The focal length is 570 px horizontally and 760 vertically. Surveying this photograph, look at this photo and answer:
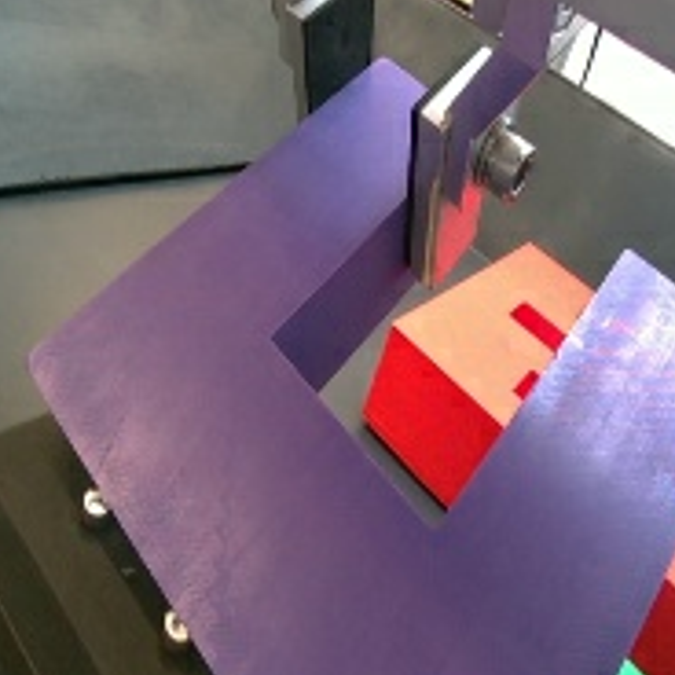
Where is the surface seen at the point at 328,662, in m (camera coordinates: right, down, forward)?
(-0.001, 0.036, 0.085)

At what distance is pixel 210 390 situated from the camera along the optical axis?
0.106 meters

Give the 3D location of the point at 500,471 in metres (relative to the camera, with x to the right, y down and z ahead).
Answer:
(0.028, 0.017, 0.099)

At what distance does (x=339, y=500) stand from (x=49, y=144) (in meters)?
0.347

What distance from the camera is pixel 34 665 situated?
0.497 ft

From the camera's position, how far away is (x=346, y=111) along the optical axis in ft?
0.457

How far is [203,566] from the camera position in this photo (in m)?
0.092

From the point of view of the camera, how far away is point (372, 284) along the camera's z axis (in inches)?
5.13

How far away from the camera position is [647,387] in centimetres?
10.5

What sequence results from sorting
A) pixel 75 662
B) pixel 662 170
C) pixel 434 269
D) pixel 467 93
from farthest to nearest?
1. pixel 662 170
2. pixel 75 662
3. pixel 434 269
4. pixel 467 93

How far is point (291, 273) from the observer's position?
117 mm

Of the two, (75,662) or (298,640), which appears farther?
(75,662)

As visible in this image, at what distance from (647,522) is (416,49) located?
0.568m

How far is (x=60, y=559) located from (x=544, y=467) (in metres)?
0.178

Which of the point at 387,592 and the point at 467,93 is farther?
the point at 467,93

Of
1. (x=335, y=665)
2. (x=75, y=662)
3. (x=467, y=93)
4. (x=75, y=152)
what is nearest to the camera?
(x=335, y=665)

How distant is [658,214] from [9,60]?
1.687 ft

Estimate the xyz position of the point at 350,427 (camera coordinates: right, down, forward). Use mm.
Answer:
(7, 38, 326)

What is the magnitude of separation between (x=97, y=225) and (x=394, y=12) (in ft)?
1.274

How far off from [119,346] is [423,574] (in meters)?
0.064

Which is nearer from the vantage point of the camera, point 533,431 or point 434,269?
point 533,431

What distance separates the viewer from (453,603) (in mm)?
89

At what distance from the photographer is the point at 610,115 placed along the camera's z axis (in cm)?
51.5
